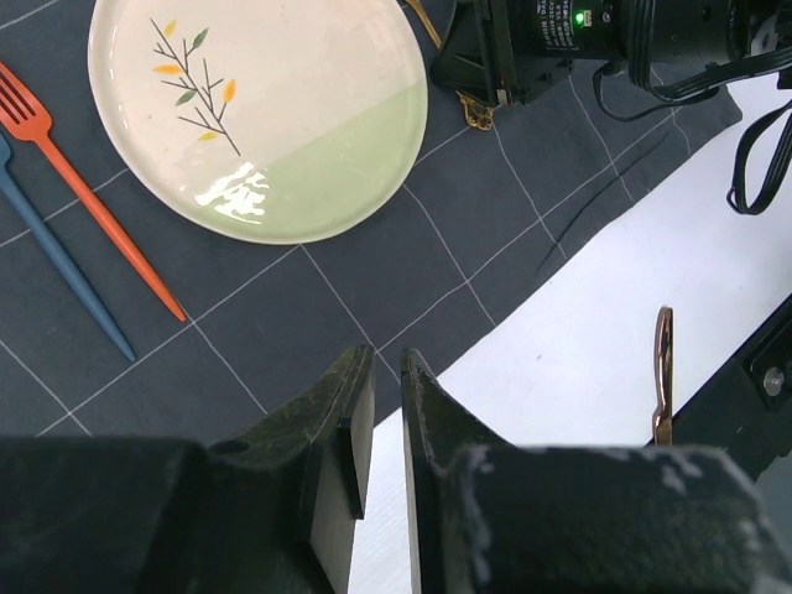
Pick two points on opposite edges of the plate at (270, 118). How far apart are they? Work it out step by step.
Actual size ≈ 20.4 cm
Edges: (103, 121), (425, 121)
Size in pixels = 425 − 103 = 322 px
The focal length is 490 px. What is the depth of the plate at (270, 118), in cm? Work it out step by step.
Depth = focal length × actual size / size in pixels = 490 × 20.4 / 322 = 31.0 cm
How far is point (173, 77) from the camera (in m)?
0.295
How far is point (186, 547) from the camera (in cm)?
3.6
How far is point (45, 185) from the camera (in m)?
0.279
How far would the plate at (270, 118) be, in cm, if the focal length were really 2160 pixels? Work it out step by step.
Depth = focal length × actual size / size in pixels = 2160 × 20.4 / 322 = 136.8 cm
